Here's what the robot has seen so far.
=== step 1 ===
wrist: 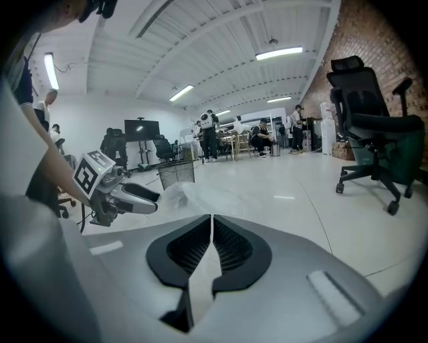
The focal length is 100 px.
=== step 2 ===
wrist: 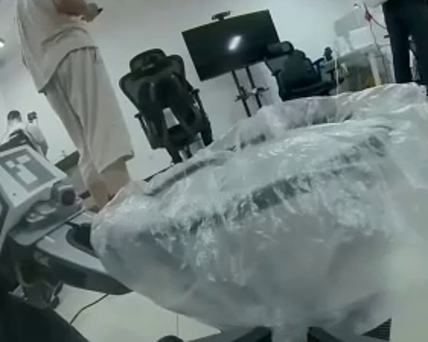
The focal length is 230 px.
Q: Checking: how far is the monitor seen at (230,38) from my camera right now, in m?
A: approx. 3.03 metres
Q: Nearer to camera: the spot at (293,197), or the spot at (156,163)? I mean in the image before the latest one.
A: the spot at (293,197)
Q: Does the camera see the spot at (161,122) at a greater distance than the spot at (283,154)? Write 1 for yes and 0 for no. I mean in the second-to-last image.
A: 1
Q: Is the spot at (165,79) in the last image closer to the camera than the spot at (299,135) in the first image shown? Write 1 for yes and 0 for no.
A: 1
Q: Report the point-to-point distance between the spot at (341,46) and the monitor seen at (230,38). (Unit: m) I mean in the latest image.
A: approx. 1.49 metres
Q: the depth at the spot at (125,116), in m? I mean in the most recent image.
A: approx. 3.42 metres
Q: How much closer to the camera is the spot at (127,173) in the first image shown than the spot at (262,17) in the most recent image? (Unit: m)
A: 0.91 metres
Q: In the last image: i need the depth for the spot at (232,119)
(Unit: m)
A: approx. 3.45 metres
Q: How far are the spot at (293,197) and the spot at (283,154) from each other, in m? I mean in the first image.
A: approx. 2.64 metres
